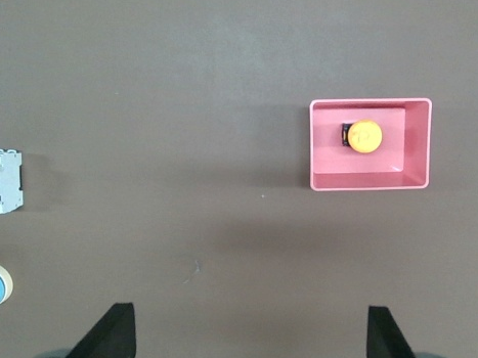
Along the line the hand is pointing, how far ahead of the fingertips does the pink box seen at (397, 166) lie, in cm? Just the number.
38.4

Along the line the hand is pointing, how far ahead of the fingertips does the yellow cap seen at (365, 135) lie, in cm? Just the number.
29.9

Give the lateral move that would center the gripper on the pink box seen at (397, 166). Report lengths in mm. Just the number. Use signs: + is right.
175

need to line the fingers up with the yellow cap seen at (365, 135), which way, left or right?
right

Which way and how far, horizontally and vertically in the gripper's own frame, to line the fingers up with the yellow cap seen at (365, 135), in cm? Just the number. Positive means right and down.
[11.1, -6.8]

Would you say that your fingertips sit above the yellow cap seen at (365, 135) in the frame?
no

